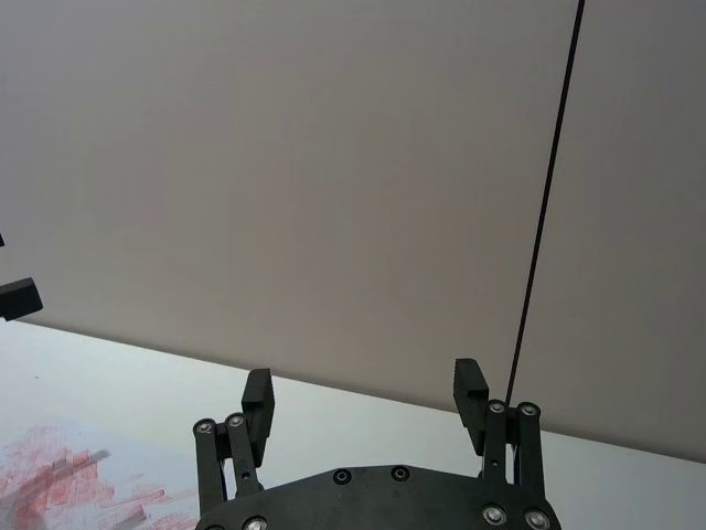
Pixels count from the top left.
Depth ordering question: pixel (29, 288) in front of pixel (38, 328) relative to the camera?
Yes
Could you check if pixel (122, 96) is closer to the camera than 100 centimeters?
Yes
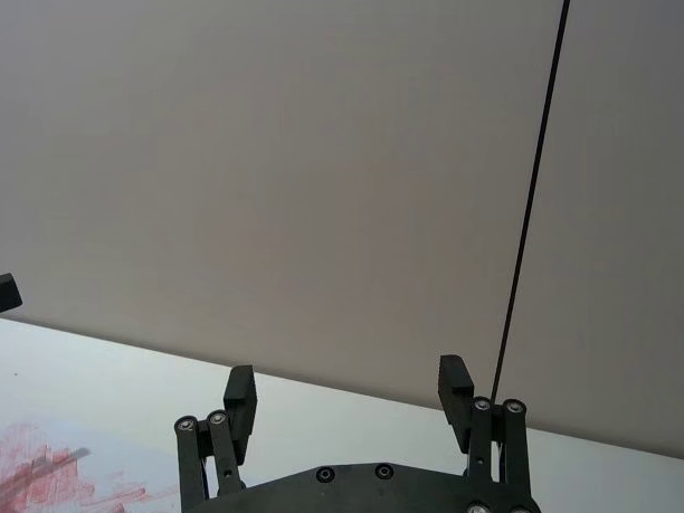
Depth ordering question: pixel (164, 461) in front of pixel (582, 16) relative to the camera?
No
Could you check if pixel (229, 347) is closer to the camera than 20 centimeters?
No
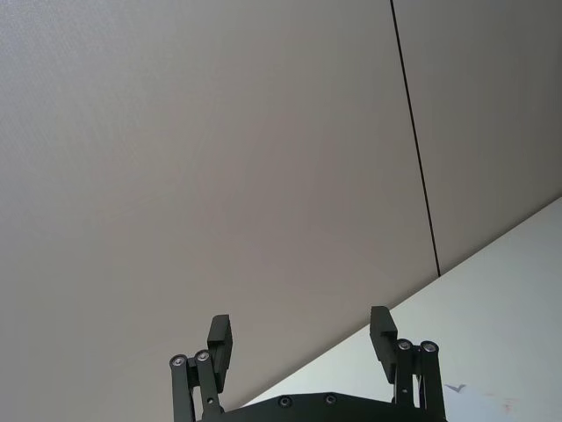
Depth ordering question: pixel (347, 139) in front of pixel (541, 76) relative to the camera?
Yes
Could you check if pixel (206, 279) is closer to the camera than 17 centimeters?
No
